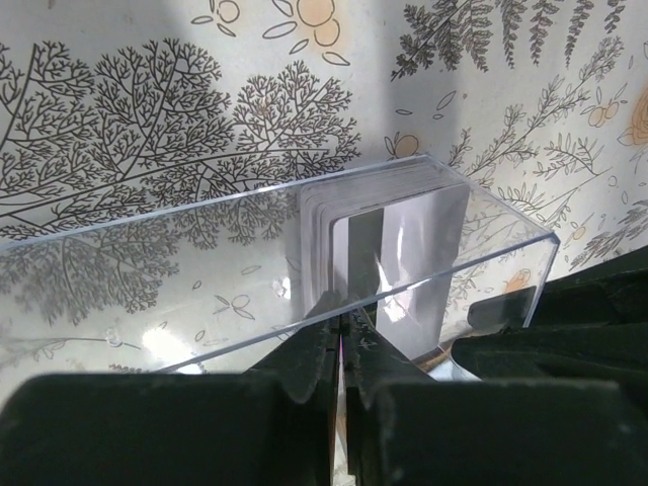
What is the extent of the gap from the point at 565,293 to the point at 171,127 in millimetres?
134

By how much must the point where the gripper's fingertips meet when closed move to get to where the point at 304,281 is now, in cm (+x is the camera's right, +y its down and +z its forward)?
(-1.3, -0.5, 2.5)

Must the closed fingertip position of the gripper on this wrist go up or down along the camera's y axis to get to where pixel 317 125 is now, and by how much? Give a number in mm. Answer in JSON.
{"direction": "up", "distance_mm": 59}

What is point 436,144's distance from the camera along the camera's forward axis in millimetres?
167

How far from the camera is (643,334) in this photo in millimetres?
103

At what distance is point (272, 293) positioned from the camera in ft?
0.57

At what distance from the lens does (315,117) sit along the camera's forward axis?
0.14 m

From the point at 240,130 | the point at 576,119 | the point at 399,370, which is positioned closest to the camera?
the point at 399,370

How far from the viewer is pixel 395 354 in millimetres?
91

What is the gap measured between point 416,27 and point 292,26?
42 millimetres

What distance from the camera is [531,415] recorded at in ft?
0.10

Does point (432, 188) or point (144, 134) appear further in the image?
point (432, 188)

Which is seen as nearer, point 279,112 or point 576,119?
point 279,112

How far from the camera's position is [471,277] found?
0.23 metres

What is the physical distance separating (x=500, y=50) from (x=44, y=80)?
143mm

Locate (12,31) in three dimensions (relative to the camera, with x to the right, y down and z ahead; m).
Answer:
(-0.069, -0.047, 0.100)

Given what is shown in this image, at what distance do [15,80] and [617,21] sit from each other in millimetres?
208

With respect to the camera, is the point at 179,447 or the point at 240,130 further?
the point at 240,130

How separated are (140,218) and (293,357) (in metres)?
0.07

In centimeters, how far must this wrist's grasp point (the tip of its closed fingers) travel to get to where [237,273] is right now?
4.0

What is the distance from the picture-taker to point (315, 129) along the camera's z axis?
14.2cm

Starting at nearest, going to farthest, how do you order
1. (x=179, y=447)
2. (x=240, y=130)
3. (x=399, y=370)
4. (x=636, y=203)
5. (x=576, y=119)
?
(x=179, y=447) < (x=399, y=370) < (x=240, y=130) < (x=576, y=119) < (x=636, y=203)

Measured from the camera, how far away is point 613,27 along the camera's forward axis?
17.1 centimetres

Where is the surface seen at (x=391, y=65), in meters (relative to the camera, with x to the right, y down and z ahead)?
(0.022, -0.058, 0.141)

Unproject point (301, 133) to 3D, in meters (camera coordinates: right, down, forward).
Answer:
(-0.007, -0.035, 0.141)

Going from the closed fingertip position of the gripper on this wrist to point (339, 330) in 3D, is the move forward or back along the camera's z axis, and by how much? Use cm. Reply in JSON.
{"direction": "back", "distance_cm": 4.1}

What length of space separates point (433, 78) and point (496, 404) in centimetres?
13.9
